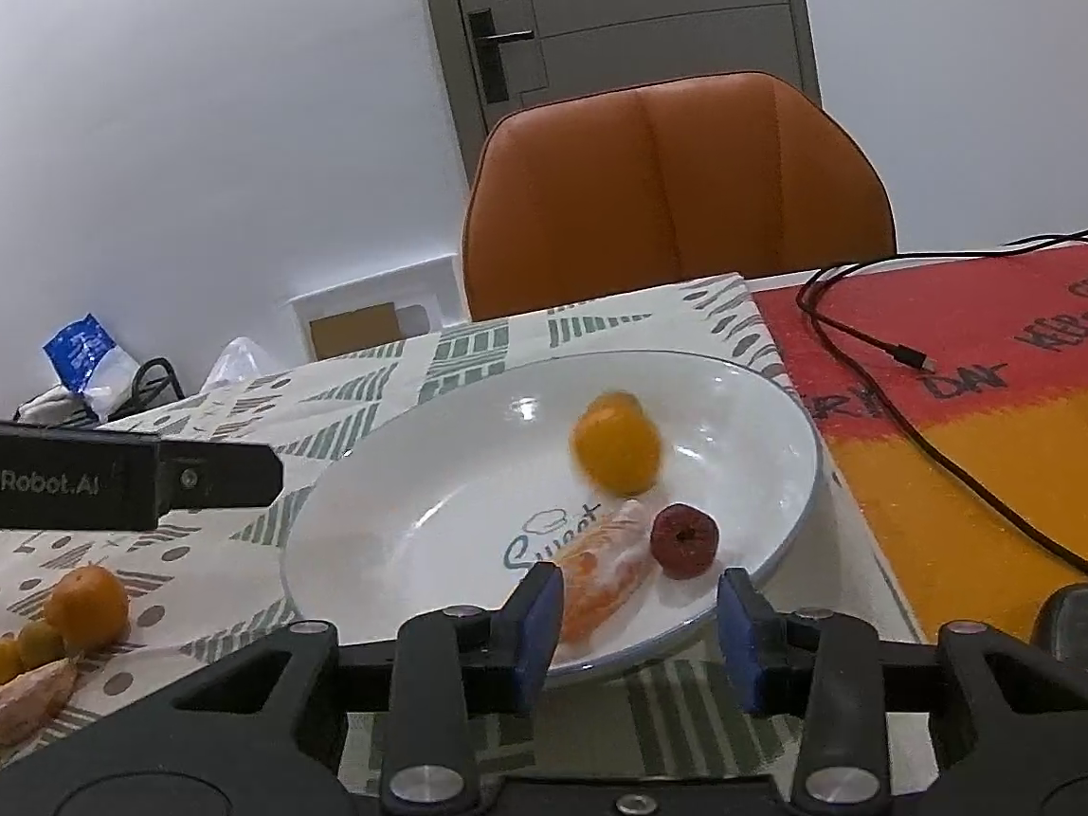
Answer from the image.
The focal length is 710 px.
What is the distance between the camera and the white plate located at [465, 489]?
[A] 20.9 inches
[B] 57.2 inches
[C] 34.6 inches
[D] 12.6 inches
D

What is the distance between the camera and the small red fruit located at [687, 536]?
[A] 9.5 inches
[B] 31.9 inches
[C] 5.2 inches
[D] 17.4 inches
A

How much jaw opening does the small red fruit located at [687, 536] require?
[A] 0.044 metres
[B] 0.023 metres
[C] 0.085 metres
B

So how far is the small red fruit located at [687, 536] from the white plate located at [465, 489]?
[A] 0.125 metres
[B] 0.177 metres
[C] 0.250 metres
A

